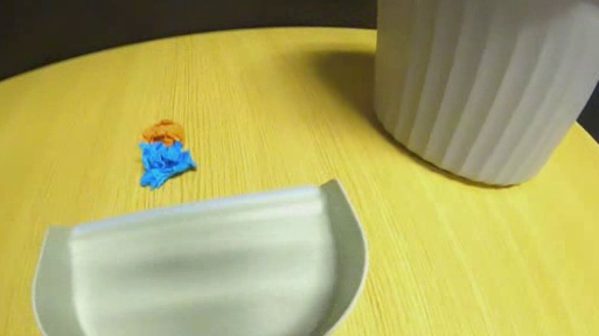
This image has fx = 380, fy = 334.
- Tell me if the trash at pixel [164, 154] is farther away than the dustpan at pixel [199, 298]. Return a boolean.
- true
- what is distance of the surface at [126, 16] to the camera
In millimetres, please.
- 484 millimetres
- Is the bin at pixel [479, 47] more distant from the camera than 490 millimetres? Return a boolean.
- false
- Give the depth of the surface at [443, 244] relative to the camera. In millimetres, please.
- 253 millimetres
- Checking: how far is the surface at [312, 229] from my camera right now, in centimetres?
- 24.3 centimetres
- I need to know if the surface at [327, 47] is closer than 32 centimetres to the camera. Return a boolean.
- false
